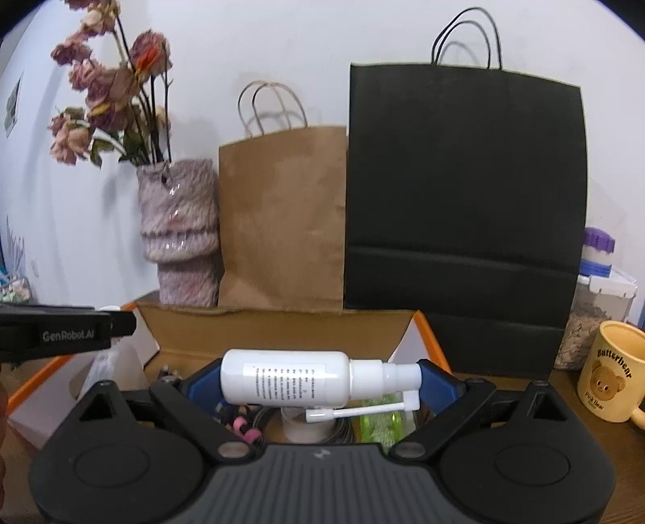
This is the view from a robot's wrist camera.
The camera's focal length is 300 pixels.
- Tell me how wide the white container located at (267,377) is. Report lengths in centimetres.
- It's about 2.3 centimeters across.
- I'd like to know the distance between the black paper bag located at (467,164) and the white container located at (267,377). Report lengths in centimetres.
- I'd say 25.4 centimeters.
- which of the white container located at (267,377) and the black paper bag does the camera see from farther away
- That's the black paper bag.
